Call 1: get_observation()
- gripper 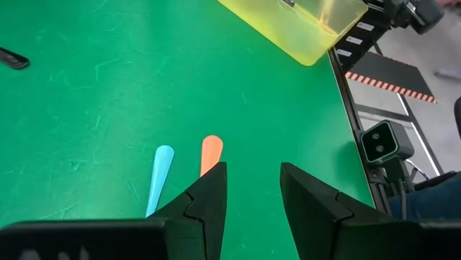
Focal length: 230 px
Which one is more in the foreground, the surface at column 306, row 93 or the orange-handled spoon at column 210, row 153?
orange-handled spoon at column 210, row 153
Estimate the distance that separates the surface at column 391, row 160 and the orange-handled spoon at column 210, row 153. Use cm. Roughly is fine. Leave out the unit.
22
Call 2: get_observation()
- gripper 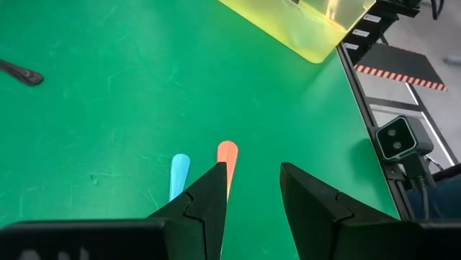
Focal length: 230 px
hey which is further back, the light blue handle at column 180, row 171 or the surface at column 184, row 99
surface at column 184, row 99
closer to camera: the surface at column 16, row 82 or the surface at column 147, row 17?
surface at column 16, row 82
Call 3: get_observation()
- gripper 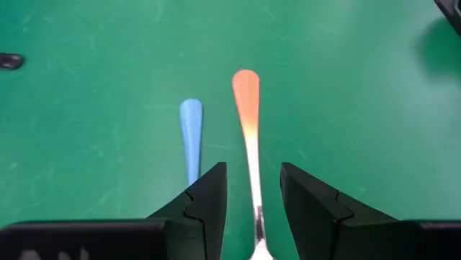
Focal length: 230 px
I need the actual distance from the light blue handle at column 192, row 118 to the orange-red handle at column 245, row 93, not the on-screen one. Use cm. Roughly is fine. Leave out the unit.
5
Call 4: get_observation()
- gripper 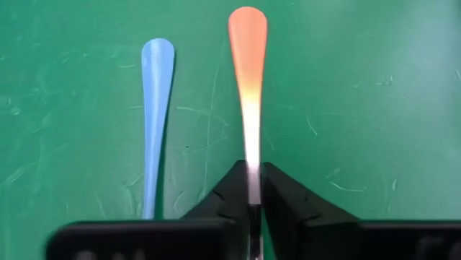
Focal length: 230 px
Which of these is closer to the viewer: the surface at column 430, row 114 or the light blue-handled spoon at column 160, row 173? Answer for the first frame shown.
light blue-handled spoon at column 160, row 173
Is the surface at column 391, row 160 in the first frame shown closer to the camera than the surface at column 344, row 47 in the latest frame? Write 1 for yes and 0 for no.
0
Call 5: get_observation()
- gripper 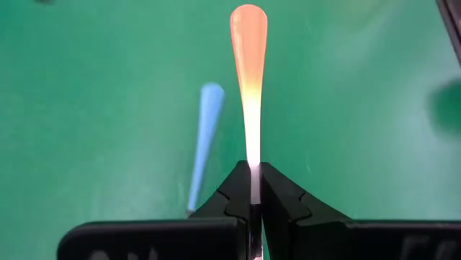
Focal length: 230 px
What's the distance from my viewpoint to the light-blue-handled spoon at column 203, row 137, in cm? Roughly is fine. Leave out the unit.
17
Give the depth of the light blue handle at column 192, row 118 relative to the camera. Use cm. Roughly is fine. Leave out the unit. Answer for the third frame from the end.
18
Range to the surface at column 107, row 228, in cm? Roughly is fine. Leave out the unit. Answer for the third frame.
4
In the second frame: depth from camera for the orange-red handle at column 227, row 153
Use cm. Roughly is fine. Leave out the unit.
25
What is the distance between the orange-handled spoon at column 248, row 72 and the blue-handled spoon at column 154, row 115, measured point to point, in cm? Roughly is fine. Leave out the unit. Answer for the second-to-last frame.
5
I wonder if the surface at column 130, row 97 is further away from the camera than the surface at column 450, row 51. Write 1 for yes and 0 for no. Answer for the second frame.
0
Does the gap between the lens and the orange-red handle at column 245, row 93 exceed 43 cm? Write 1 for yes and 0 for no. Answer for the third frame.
0
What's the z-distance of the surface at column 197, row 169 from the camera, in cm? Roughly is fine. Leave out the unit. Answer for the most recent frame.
16
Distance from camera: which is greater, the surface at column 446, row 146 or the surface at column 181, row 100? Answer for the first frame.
surface at column 446, row 146
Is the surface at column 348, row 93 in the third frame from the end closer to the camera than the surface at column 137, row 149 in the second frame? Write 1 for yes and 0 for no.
1
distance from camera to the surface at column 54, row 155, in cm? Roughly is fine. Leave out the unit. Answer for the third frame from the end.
18
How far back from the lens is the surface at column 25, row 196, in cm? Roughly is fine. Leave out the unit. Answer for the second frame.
18
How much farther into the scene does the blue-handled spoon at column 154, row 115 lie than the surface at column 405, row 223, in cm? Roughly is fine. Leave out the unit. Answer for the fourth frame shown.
7
